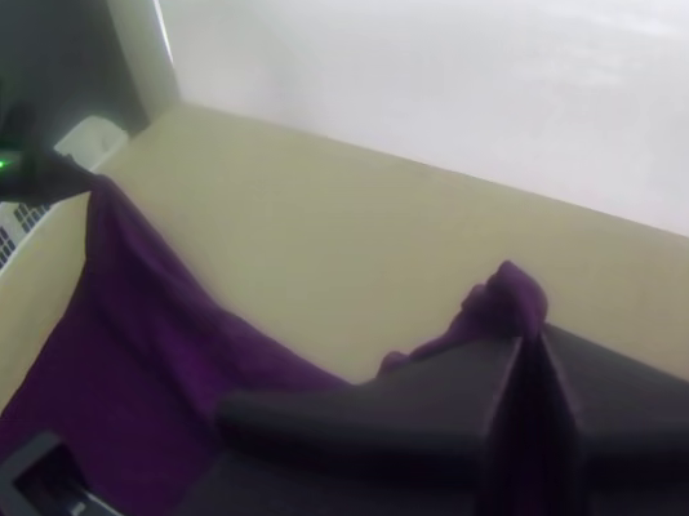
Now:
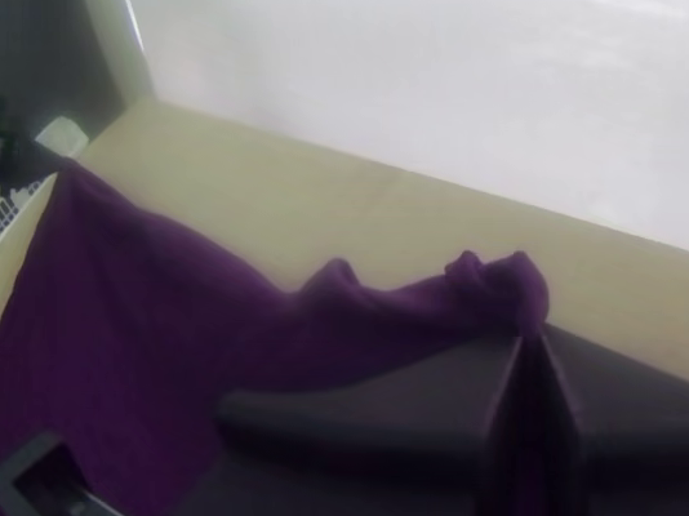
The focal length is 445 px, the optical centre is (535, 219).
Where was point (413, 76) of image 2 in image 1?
[437, 92]
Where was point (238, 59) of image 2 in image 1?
[272, 70]
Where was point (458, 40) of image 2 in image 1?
[476, 64]
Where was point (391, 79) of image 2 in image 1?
[417, 94]
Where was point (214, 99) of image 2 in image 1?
[244, 106]
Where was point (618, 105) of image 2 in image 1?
[604, 118]
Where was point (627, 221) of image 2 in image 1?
[612, 215]
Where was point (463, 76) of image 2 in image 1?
[480, 93]
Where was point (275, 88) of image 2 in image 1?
[308, 97]
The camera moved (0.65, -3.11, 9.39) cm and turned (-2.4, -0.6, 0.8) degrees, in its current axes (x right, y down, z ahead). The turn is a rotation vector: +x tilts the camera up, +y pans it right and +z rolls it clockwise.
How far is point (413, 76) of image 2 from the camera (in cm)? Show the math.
In image 1: (437, 92)
Lens distortion: too large to triangulate
Depth ≈ 43.8 cm
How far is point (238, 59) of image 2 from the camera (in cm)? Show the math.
In image 1: (272, 70)
Lens distortion: too large to triangulate
Depth ≈ 53.9 cm
